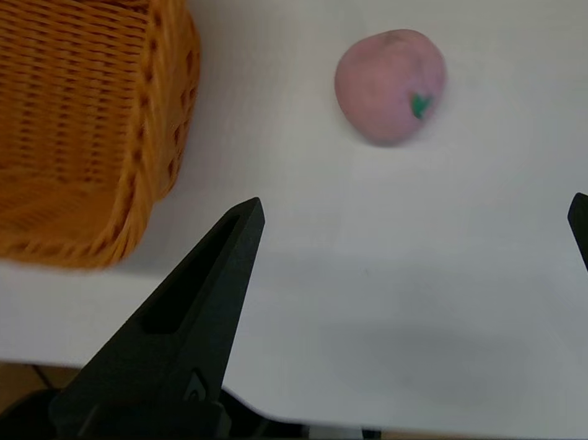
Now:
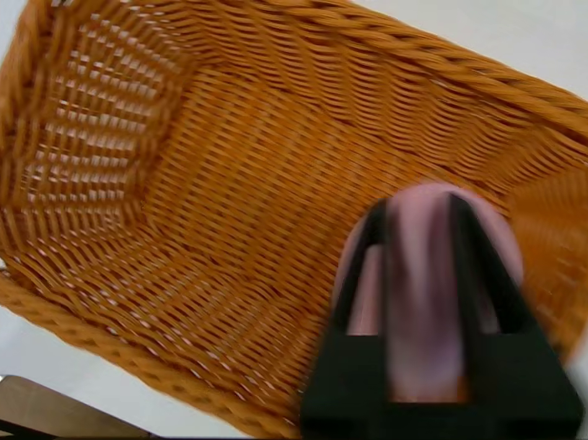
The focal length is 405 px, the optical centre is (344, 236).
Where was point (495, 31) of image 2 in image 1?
out of view
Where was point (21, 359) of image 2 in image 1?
out of view
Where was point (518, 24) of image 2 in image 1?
out of view
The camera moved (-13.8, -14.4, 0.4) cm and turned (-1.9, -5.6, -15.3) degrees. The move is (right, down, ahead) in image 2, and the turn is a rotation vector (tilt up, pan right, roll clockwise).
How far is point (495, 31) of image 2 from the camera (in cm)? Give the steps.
In image 1: out of view, so can't triangulate
Depth by eye: about 29.4 cm
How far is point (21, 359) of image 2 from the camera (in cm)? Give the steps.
In image 1: out of view, so can't triangulate
Depth by eye: about 27.5 cm
